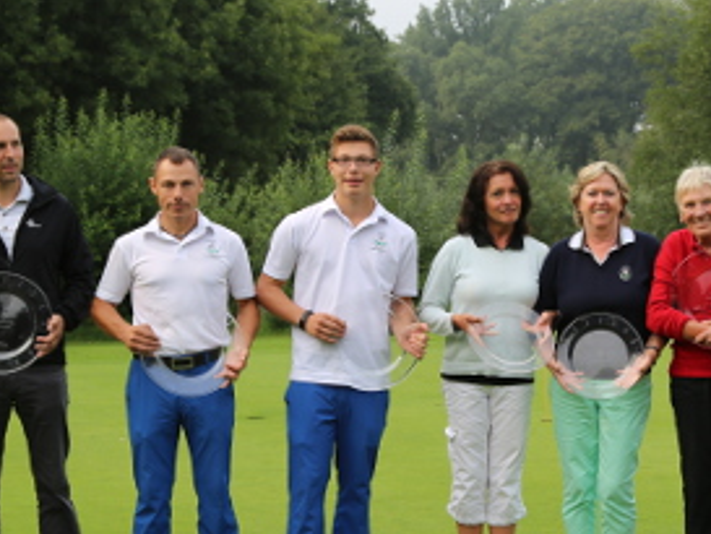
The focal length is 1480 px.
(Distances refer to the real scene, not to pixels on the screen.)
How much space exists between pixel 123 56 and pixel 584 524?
88.9 feet

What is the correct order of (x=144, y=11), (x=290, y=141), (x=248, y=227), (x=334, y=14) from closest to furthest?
1. (x=248, y=227)
2. (x=144, y=11)
3. (x=290, y=141)
4. (x=334, y=14)

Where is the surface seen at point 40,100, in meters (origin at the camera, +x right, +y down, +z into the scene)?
(-6.07, -3.22, 29.17)

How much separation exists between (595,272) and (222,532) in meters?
1.78

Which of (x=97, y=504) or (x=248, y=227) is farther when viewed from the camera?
(x=248, y=227)

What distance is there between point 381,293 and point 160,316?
867 millimetres

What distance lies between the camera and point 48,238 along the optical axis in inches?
231

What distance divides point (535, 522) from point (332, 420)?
233cm

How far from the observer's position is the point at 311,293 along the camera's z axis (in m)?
5.89

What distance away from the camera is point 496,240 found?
590cm

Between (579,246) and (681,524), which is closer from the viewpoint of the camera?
(579,246)

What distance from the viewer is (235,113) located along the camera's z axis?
36.1 m

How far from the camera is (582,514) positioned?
5798mm

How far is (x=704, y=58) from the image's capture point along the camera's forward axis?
44.1m

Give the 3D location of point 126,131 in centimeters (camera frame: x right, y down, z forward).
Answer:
(-402, -238, 2644)

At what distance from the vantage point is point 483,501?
588 centimetres

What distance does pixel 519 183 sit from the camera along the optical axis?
583 centimetres

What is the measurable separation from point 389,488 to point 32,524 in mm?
2160

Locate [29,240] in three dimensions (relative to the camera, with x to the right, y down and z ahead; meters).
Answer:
(-1.26, -0.10, 5.83)

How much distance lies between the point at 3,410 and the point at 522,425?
2.03m

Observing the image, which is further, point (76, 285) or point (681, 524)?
point (681, 524)

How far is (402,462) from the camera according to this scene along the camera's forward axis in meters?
9.94

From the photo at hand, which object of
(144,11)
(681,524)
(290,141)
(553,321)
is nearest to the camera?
(553,321)
